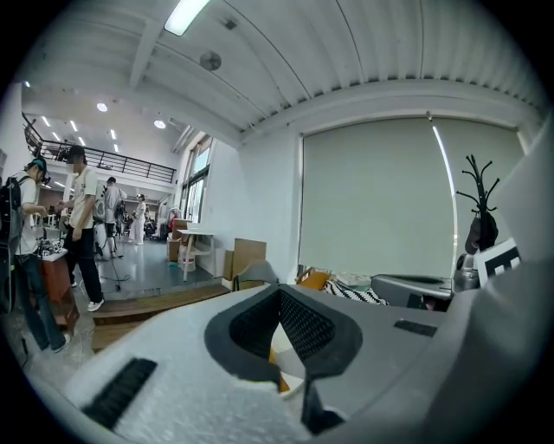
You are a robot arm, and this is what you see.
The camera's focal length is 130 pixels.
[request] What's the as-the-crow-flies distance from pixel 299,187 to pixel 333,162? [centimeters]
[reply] 52.3 cm or so.
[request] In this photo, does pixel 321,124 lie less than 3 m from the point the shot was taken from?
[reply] Yes
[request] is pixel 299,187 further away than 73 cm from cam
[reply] Yes
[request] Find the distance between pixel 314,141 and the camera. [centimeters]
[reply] About 156.5 cm.
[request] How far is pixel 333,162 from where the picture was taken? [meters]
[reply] 1.413 m.
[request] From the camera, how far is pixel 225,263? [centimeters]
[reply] 204.2 cm from the camera.
